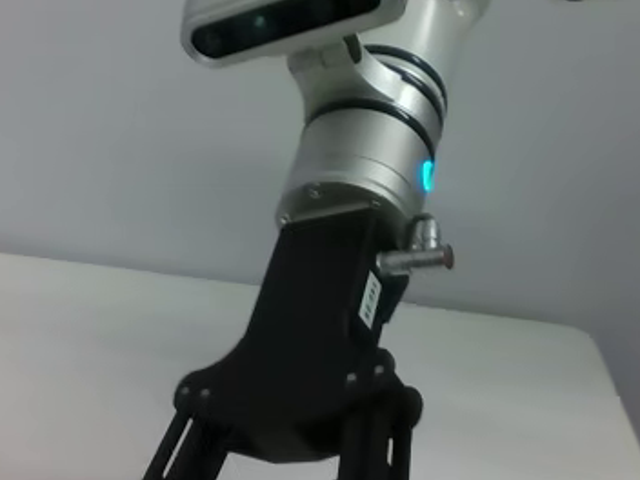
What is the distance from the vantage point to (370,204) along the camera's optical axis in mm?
433

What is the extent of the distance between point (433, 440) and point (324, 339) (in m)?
0.290

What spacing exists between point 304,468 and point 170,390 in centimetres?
10.8

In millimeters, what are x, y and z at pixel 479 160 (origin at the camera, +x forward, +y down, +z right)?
(821, -58, 117)

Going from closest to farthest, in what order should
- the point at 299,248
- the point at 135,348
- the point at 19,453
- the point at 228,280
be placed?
the point at 299,248
the point at 19,453
the point at 135,348
the point at 228,280

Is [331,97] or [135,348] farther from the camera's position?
[135,348]

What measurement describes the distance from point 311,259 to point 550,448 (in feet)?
1.021

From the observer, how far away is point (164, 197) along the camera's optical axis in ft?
2.752

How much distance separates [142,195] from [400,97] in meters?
0.413

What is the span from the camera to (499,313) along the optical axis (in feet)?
2.813

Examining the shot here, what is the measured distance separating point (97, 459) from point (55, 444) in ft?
0.088

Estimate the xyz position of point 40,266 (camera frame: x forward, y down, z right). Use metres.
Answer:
(0.827, 0.020, -0.210)

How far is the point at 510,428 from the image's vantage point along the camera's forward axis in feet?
2.265

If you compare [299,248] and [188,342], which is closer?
[299,248]

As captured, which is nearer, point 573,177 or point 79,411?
point 79,411

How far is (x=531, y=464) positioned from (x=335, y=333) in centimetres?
30.1

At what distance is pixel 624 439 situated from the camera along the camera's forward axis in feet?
2.285

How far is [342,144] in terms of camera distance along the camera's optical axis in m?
0.449

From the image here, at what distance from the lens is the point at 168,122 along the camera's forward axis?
82.1 cm

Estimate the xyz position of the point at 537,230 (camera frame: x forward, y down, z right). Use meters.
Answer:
(0.836, -0.008, 0.161)

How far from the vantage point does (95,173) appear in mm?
835

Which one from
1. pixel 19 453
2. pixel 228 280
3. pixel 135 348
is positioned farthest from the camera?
pixel 228 280

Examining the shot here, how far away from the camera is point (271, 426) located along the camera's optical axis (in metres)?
0.383
